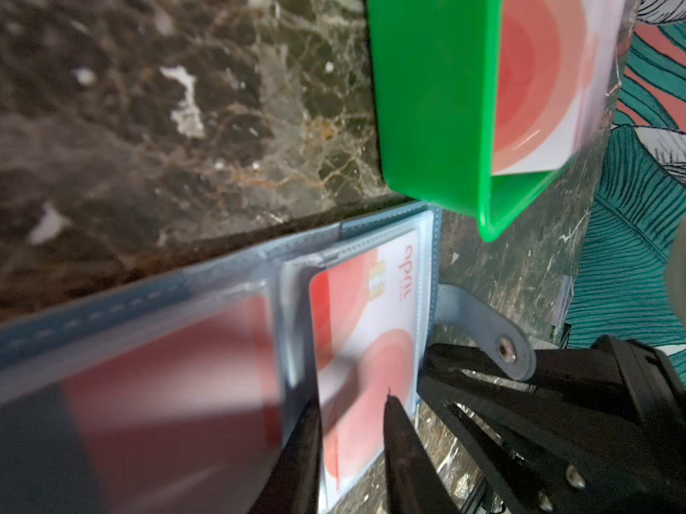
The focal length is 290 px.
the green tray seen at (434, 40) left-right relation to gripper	right
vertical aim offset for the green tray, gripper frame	9.8 centimeters up
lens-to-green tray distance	6.5 centimeters
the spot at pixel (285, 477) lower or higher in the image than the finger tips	lower
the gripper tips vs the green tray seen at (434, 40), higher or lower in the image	lower
